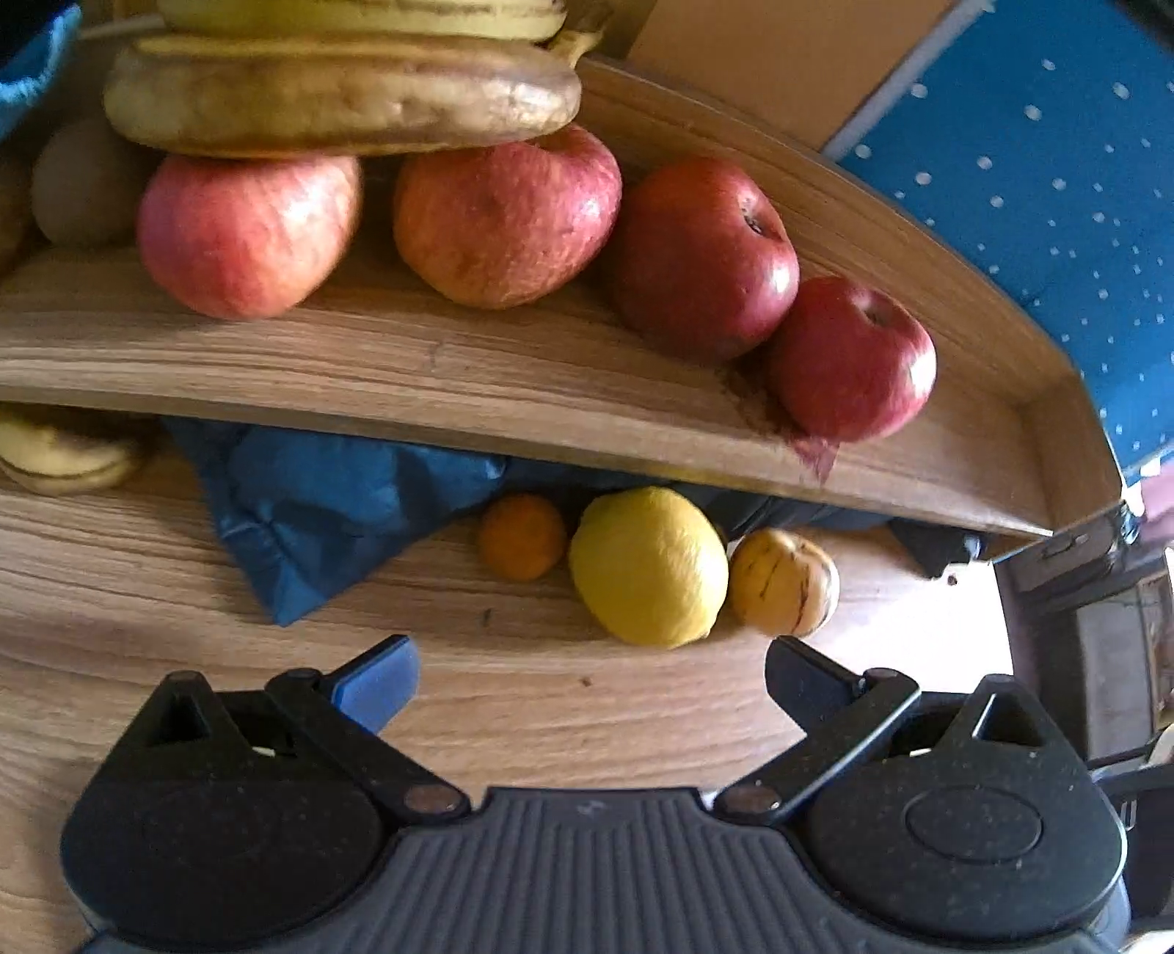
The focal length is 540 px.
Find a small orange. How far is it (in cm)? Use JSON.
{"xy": [523, 538], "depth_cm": 19.4}
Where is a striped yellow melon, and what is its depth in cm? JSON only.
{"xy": [782, 582], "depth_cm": 21.0}
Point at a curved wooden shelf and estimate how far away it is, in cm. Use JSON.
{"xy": [470, 375], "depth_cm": 15.6}
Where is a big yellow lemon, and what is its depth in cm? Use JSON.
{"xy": [650, 567], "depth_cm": 18.1}
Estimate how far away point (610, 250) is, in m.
0.16
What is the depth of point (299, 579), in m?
0.17
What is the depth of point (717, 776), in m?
0.21
